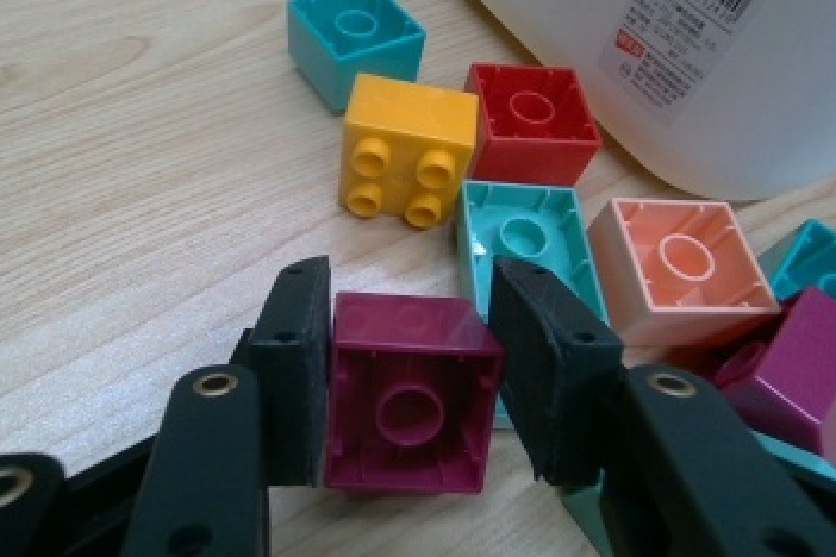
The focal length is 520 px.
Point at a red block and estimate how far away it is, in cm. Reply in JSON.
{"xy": [539, 139], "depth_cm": 13.6}
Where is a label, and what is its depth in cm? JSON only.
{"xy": [684, 22], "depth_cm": 12.4}
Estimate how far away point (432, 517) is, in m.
0.108
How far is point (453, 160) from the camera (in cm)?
12.5
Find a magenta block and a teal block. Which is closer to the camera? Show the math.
Magenta block: pixel (434, 432), depth ~ 8.4 cm
Teal block: pixel (353, 32), depth ~ 16.3 cm
Compare the depths: 8.4 < 16.3
Answer: magenta block
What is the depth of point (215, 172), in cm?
15.0
